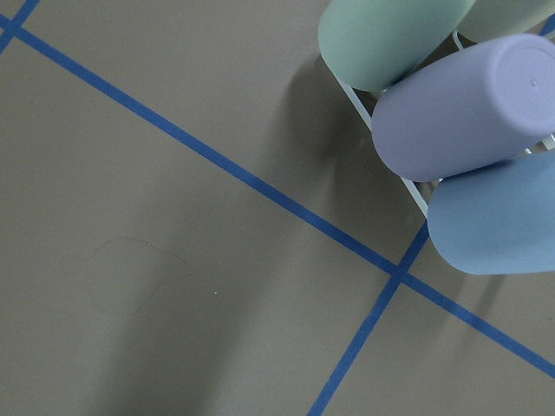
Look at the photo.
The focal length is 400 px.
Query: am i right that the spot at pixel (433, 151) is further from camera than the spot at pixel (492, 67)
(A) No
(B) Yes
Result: B
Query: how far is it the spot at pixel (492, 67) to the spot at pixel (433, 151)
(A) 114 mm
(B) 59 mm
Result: B
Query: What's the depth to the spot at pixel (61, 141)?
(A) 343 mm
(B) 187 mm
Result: A
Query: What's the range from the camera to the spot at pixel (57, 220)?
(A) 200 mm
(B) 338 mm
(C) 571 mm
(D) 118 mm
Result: B
